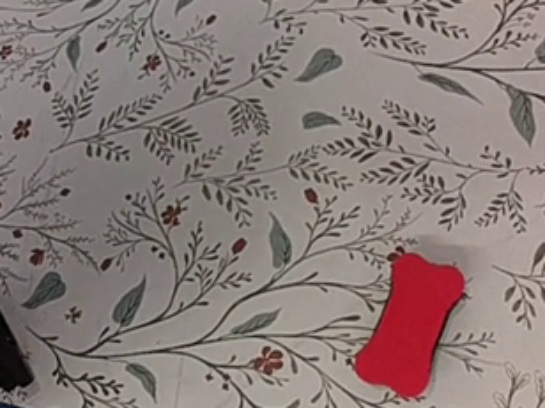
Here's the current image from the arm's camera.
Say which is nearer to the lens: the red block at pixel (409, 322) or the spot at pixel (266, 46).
The red block at pixel (409, 322) is closest.
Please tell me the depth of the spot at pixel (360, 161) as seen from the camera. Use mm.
Somewhere near 347 millimetres.
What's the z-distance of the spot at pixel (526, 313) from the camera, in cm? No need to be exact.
The depth is 30 centimetres.
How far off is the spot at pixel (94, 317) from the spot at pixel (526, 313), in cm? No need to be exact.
That's roughly 25 centimetres.
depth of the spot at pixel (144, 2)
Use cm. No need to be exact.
About 42 centimetres.
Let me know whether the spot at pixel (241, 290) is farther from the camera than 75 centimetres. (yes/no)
no
